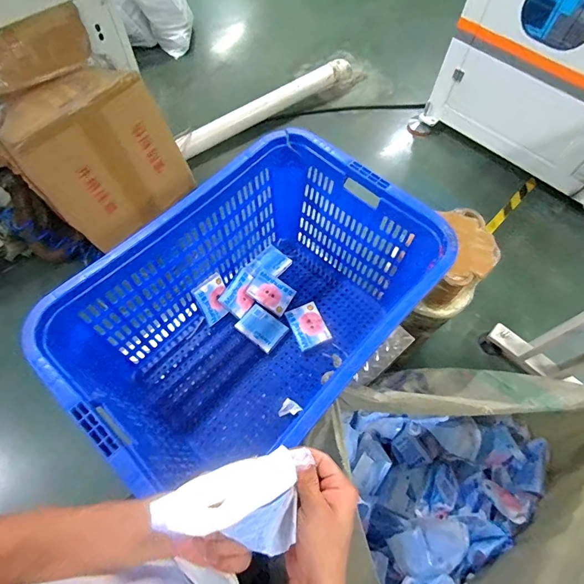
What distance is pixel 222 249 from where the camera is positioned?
39.89 inches

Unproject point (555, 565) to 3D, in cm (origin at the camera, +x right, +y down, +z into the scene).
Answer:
(39.4, 41.0, 56.2)

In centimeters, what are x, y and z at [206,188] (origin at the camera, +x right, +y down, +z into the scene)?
(-18.9, -23.1, 83.5)

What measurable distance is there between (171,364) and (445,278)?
78.0cm

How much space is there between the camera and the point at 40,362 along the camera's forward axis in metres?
0.658

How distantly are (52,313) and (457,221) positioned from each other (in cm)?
105.5

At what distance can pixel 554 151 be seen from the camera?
2.283 metres

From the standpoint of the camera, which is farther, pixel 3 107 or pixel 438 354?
pixel 438 354

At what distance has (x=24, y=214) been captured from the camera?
188.7 centimetres

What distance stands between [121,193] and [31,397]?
1112mm

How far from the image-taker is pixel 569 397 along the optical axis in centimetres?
66.9

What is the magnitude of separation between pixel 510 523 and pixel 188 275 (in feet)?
2.875

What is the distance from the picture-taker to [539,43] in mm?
1974

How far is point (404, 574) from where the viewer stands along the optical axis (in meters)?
0.697

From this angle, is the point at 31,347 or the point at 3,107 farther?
the point at 3,107

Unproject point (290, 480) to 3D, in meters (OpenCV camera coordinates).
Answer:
(-0.002, 0.164, 0.327)

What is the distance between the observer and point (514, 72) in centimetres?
217.2

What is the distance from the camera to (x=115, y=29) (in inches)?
68.27

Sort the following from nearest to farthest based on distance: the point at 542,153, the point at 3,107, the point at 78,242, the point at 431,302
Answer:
the point at 431,302
the point at 3,107
the point at 78,242
the point at 542,153

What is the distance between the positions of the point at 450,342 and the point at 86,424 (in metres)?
1.841

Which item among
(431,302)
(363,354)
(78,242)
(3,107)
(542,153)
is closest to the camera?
(363,354)

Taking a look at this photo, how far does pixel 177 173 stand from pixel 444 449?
1.706m

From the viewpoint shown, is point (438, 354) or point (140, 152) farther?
point (438, 354)
